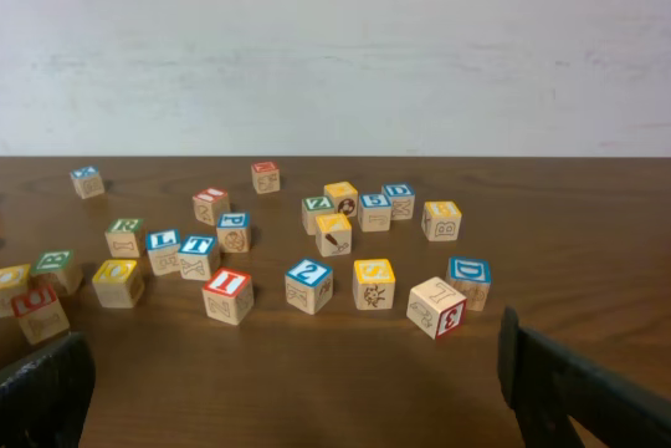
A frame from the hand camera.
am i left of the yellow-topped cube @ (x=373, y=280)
Yes
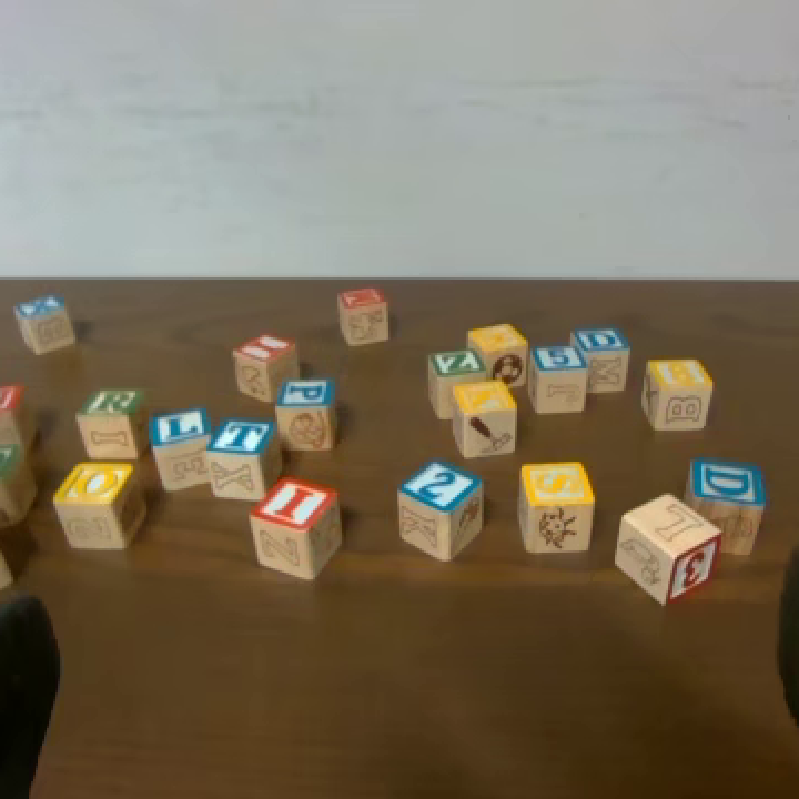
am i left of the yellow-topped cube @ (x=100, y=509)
No
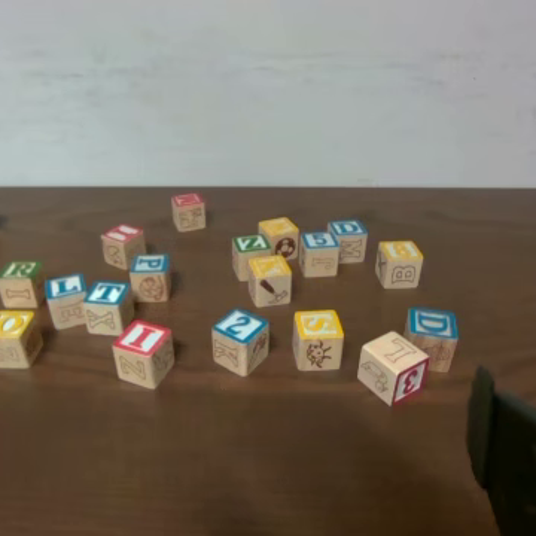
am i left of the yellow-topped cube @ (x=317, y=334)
Yes
